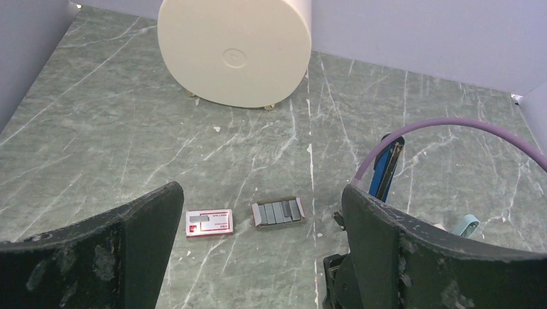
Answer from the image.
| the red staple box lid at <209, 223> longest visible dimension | 0.069 m |
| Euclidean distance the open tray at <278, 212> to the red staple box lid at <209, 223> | 0.112 m |
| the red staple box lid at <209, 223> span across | 0.037 m |
